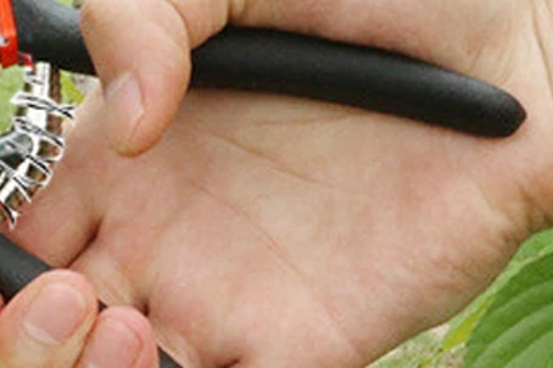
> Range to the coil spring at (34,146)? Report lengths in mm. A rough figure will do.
472 mm.
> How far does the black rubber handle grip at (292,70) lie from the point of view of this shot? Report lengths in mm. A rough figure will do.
501 mm.
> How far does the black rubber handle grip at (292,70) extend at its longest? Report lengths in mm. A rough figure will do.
115 mm.
